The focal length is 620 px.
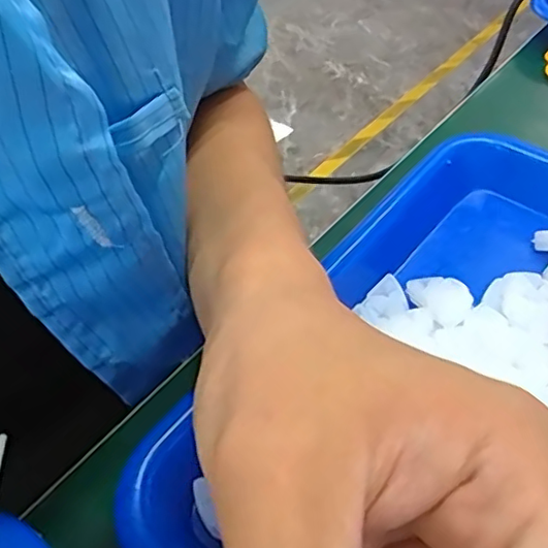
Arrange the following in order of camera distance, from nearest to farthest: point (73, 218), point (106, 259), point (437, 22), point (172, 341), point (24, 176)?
point (24, 176), point (73, 218), point (106, 259), point (172, 341), point (437, 22)

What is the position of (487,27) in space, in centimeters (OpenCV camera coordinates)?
(61.0, -70.5, 166.1)

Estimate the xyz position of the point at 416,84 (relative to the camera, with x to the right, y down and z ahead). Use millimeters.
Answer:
(367, -490, 1528)

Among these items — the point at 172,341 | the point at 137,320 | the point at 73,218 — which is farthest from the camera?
the point at 172,341

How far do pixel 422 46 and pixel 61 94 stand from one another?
5.512 ft

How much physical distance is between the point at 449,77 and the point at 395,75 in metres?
0.139

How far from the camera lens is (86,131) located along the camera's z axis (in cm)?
14.4

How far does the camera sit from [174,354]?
0.270 m

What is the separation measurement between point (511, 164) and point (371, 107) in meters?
1.257

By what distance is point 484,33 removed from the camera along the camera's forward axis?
164.8 centimetres

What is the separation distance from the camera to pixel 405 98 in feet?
4.872

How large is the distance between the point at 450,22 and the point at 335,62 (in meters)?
0.409

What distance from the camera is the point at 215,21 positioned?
0.246 meters

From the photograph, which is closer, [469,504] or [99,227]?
[469,504]

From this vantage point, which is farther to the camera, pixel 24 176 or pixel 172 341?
pixel 172 341

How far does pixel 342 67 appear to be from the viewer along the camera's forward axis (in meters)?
1.591

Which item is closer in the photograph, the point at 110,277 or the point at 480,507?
the point at 480,507

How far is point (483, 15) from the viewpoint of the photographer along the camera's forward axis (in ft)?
5.529

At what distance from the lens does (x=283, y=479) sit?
11.0 centimetres

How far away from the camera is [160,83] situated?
0.201 metres

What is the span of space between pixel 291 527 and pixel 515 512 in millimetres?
38

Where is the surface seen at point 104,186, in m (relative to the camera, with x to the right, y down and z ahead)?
(-0.042, -0.023, 0.159)
